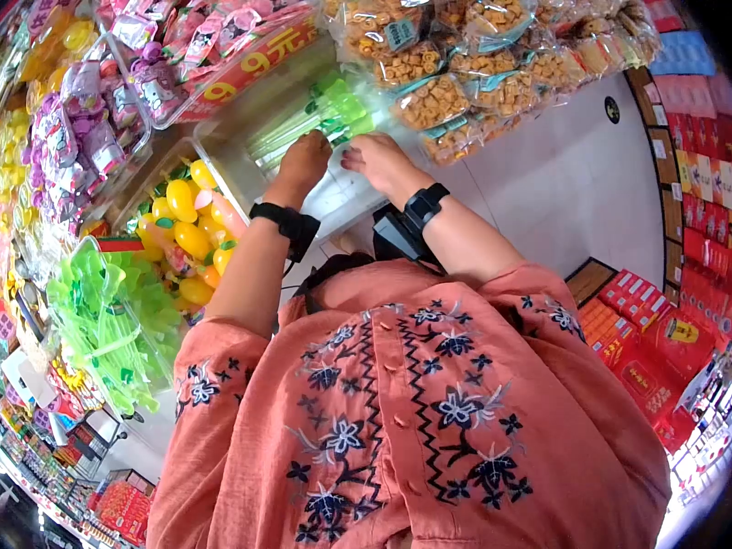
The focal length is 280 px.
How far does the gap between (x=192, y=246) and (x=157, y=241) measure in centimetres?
7.7

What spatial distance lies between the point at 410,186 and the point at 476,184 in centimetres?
108.6

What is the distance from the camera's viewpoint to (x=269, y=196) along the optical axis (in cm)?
33.8

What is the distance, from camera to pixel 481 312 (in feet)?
0.779

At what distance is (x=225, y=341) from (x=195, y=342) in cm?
3.6

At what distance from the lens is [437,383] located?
17.5cm

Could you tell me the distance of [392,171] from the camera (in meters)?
0.349

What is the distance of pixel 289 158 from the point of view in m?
0.378

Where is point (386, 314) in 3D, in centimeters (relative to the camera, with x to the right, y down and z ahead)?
(1.9, 3.7, 26.2)

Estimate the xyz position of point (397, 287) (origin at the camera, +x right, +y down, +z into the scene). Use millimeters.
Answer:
(39, 17, 346)

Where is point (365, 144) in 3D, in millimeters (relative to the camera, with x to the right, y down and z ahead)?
(1, -179, 360)

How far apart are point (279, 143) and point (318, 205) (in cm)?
15.4

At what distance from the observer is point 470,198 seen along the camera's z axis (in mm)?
1294

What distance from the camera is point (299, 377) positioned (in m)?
0.206

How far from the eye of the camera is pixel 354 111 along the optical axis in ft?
1.593

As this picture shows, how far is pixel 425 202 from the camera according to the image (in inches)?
12.83
